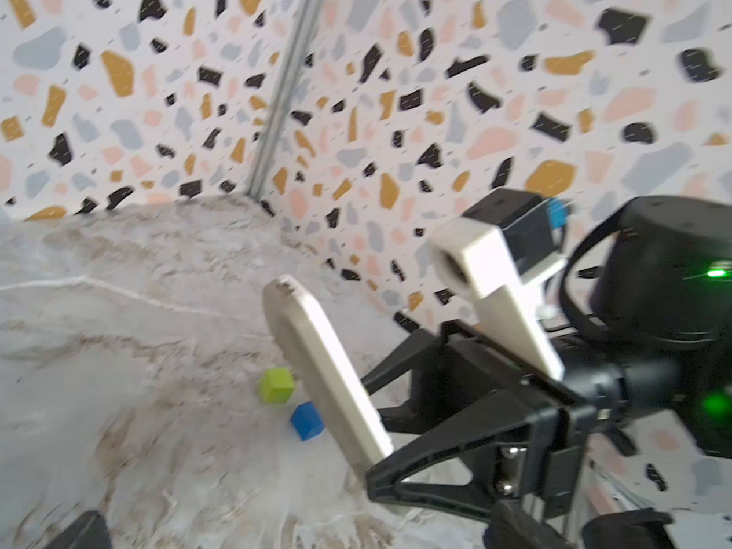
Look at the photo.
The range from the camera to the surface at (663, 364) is 0.248 metres.
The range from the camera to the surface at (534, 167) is 0.667 metres.
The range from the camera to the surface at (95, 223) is 0.531 metres.
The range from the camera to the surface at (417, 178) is 0.739 metres.
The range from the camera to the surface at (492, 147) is 0.685 metres.
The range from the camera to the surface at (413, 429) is 0.233 metres.
